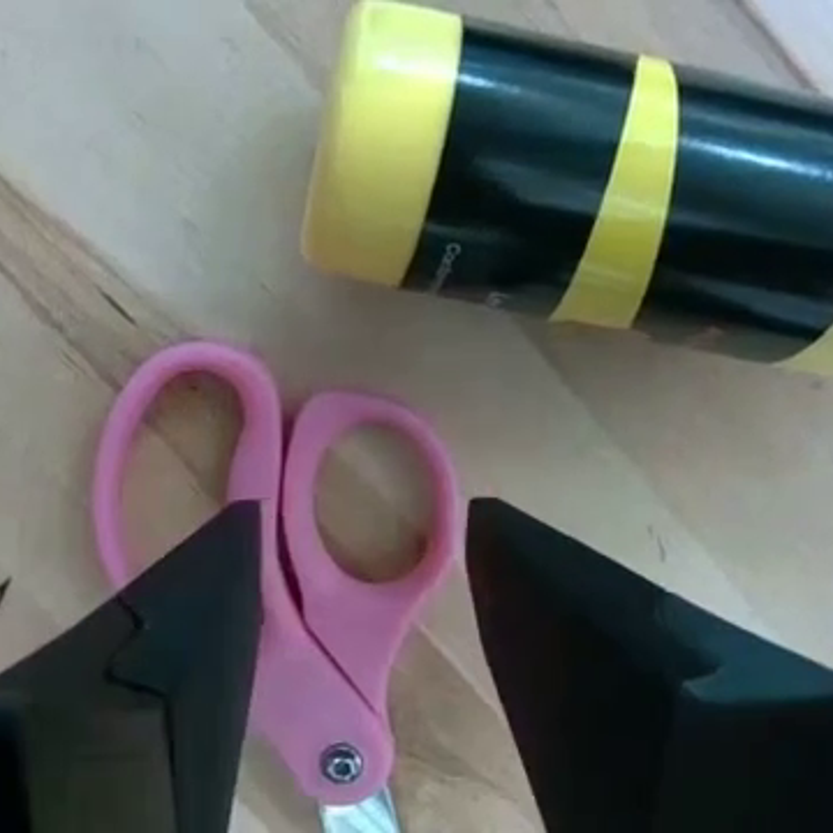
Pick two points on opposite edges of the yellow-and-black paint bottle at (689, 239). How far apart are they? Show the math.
Actual size ≈ 3.2 cm
Edge pixels: (668, 341), (724, 74)
Size in the image = sqrt((724 - 668)^2 + (341 - 74)^2) = 273 px
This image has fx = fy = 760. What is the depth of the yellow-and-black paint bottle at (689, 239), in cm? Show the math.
Depth = focal length * actual size / size in the image = 760 * 3.2 / 273 = 8.9 cm
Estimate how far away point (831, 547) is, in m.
0.124
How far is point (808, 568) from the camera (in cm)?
12.4
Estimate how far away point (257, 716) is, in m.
0.124
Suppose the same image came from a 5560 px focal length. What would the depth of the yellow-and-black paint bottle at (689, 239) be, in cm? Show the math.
Depth = focal length * actual size / size in the image = 5560 * 3.2 / 273 = 65.2 cm
